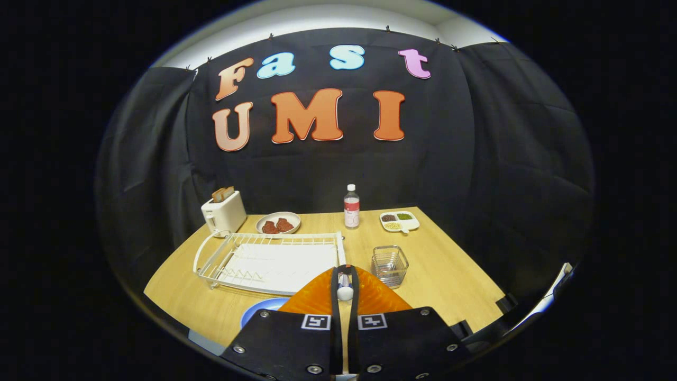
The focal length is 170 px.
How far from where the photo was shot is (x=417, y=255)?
0.477 metres

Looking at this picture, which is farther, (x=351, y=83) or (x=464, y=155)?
(x=464, y=155)

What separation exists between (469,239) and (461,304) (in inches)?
31.00

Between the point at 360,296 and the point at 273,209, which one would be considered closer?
the point at 360,296

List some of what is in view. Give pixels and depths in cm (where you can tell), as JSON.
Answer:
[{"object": "counter", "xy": [449, 270], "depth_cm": 38.1}, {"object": "bottle", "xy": [351, 206], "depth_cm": 62.6}, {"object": "blue plate", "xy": [264, 304], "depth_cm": 26.8}, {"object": "spoon", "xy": [345, 290]}, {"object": "clear basket", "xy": [390, 264]}, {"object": "divided tray", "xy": [400, 220], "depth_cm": 67.5}]

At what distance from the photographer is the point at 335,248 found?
0.535 meters

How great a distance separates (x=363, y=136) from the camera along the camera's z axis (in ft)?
2.500

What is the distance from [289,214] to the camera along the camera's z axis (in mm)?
752

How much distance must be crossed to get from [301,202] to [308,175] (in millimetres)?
166

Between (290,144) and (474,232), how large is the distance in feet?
3.841

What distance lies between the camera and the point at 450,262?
41.7 centimetres

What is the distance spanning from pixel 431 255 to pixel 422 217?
31.0 cm

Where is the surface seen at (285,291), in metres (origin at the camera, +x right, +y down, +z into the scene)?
(-0.124, 0.232, 0.304)

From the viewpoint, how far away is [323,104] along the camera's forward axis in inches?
27.17

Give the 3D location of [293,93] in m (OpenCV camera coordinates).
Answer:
(-0.236, -0.570, 0.658)

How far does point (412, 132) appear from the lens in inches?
29.89

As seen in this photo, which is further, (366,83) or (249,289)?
(366,83)

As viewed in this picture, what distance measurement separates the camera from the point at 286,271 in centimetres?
42.0
